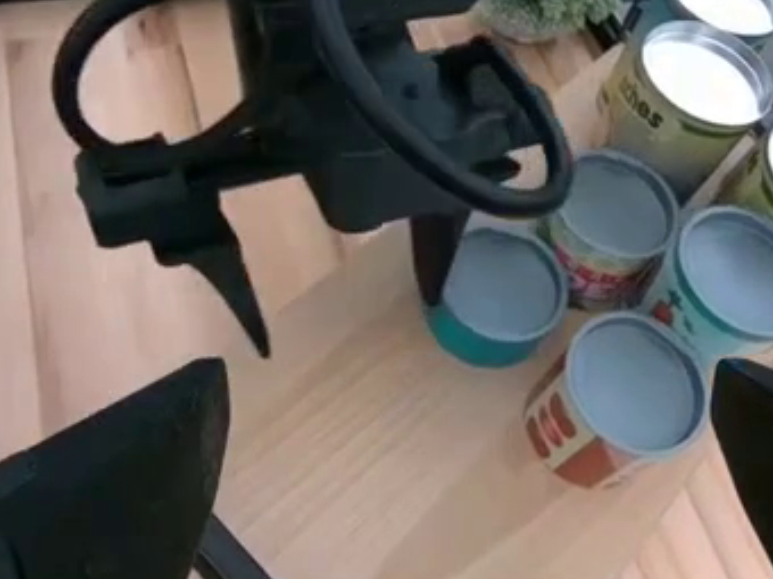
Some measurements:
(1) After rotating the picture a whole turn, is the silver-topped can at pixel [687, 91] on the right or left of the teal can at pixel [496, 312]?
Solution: right
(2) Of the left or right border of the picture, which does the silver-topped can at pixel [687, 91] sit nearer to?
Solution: right
